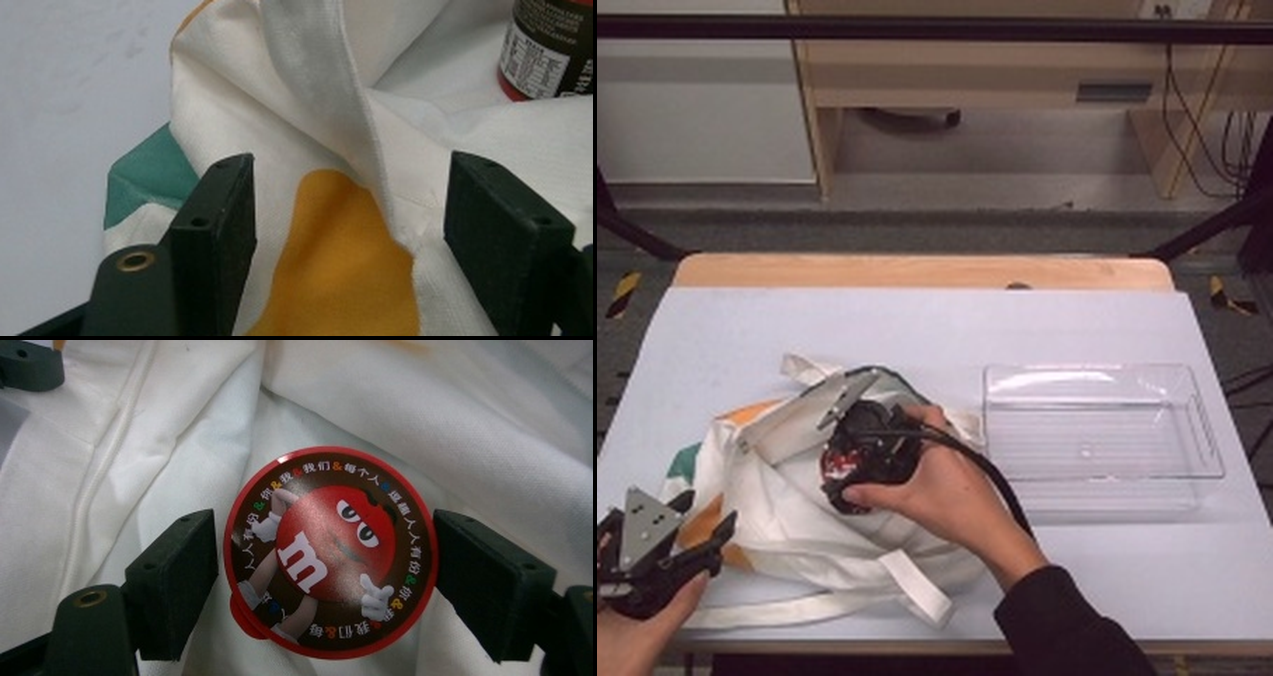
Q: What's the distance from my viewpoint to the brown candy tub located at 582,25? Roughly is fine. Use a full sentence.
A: The picture puts the brown candy tub located at 582,25 at a depth of 15 centimeters.
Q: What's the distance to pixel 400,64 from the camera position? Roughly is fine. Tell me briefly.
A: The depth of pixel 400,64 is 22 centimeters.
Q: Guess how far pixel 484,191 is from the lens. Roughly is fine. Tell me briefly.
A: The camera depth at pixel 484,191 is 8 centimeters.
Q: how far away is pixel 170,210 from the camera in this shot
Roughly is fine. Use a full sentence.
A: Seen from the camera, pixel 170,210 lies at a depth of 16 centimeters.
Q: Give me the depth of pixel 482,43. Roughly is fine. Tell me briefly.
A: Pixel 482,43 lies at roughly 22 centimeters from the camera.
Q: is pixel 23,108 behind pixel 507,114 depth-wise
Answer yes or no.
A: yes
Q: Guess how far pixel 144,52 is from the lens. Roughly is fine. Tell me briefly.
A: In camera coordinates, pixel 144,52 has a depth of 27 centimeters.
